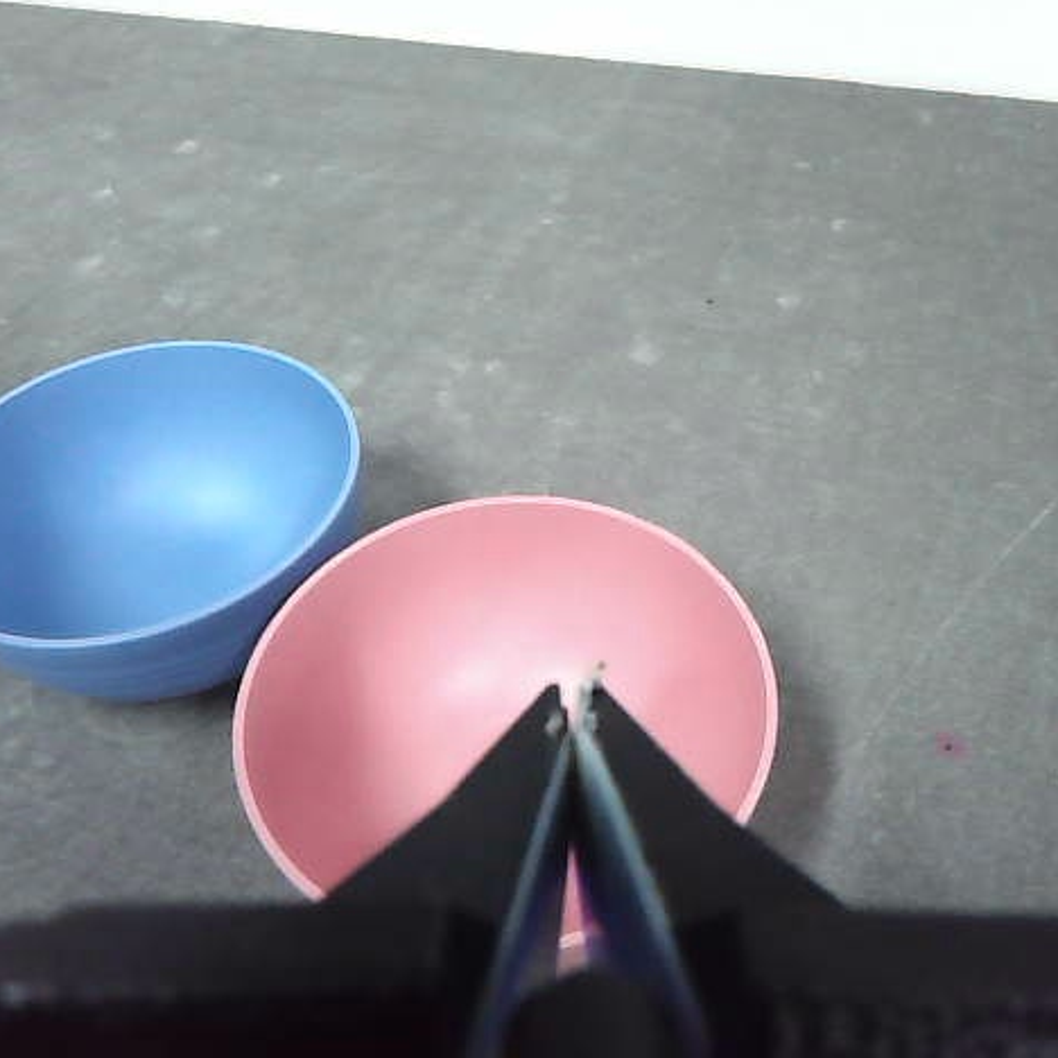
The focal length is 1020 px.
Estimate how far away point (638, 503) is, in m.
0.436
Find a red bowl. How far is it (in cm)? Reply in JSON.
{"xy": [412, 649], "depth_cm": 34.3}
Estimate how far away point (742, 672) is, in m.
0.300
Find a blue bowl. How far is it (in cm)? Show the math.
Location: (116, 525)
Opposite edges: (1, 662), (268, 351)
Span in pixels = sqrt((268 - 1)^2 + (662 - 351)^2) = 410 px
Physical span ≈ 14.8 cm
Distance = focal length * physical span / span in pixels = 1020 * 14.8 / 410 = 36.8 cm
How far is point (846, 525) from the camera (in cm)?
42.5
